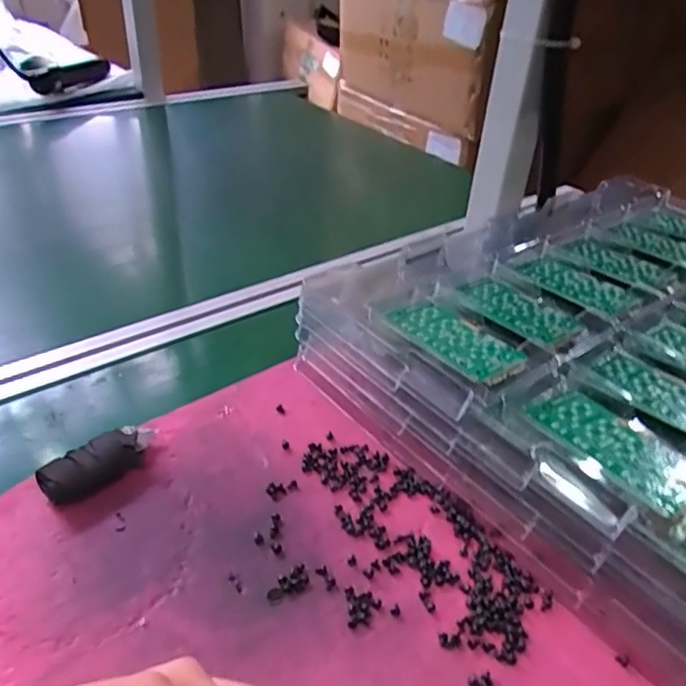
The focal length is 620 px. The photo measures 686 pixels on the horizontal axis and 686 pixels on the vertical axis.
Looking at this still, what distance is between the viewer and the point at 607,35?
4.977 feet

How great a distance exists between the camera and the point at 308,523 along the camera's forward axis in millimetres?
361

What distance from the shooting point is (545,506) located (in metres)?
0.331

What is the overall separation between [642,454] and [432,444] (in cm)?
11.9

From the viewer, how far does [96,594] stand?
1.047ft

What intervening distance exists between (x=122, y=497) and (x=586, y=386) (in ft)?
0.967

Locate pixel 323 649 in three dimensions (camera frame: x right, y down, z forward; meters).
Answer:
(-0.009, 0.150, 0.302)

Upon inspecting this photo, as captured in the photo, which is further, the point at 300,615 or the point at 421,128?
the point at 421,128

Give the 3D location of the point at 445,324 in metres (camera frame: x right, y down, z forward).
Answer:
(0.071, -0.013, 0.423)

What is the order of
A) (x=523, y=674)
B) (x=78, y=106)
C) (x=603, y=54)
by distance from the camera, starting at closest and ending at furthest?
(x=523, y=674) → (x=78, y=106) → (x=603, y=54)

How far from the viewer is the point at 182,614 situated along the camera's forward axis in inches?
12.36

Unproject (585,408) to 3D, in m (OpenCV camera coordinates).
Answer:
(0.145, 0.039, 0.368)

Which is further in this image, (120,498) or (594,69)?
(594,69)

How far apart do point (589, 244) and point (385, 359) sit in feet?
0.927

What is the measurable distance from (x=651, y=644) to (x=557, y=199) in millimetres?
464

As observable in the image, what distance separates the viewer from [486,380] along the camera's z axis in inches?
14.67

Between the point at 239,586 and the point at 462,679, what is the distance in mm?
122

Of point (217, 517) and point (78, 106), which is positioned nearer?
point (217, 517)

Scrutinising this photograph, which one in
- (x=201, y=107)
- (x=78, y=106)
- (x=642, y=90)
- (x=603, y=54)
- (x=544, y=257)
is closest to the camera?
(x=544, y=257)

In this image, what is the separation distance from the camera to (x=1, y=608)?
31.2 cm

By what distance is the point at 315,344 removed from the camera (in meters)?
0.463

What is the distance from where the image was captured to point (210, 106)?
48.15 inches

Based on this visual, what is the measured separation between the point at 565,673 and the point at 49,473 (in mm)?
300
